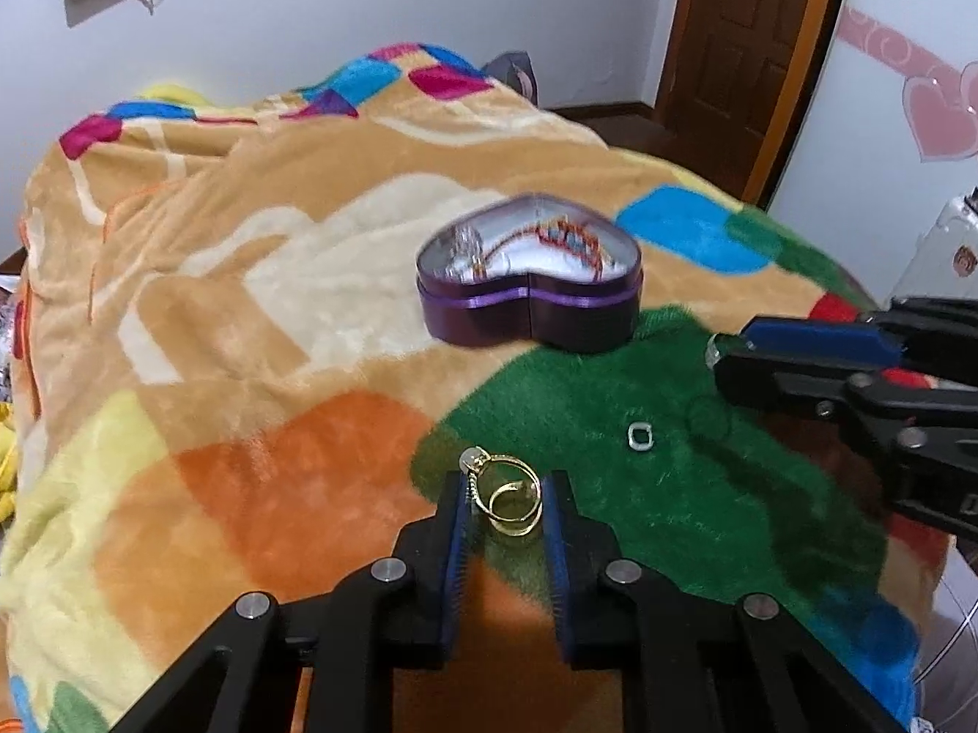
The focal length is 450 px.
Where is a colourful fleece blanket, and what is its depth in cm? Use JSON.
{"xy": [241, 404], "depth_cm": 15.4}
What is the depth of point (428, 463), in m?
0.160
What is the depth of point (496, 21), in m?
1.287
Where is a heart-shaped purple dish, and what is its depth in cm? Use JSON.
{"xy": [534, 295], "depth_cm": 18.5}
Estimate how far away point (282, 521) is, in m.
0.120
